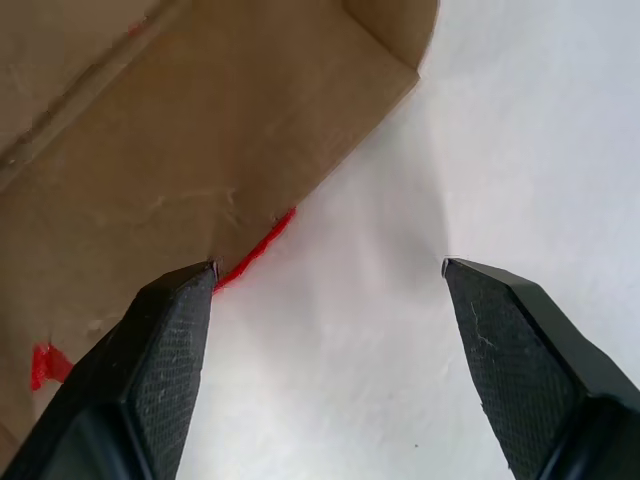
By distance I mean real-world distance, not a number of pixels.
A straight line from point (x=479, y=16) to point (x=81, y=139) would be 0.13 m long.
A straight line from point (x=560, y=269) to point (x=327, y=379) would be 0.08 m long.
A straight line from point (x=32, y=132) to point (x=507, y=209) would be 0.15 m long.
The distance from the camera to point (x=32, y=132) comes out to 0.12 m.
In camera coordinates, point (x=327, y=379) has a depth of 0.12 m.
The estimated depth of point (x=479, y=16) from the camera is 0.12 m.
